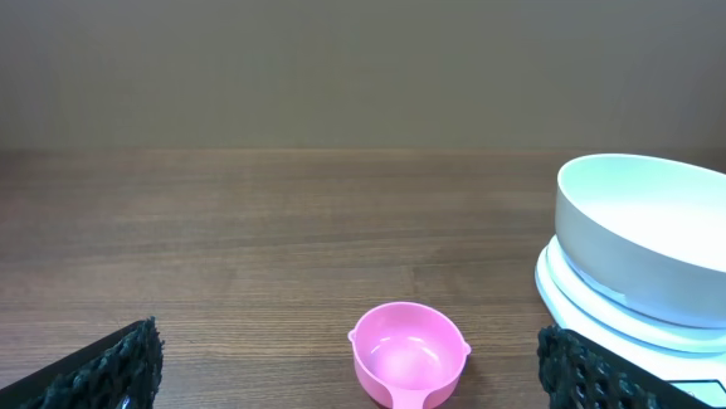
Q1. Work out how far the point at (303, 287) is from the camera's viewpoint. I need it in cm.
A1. I'd say 34.9cm.

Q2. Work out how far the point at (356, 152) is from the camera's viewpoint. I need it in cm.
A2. I'd say 59.7cm.

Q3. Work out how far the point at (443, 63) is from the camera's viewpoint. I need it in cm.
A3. I'd say 56.4cm.

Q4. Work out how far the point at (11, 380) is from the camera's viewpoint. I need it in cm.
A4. I'd say 26.3cm.

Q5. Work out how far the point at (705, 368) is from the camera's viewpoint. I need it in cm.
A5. I'd say 26.6cm.

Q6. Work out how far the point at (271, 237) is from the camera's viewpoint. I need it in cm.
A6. I'd say 41.0cm.

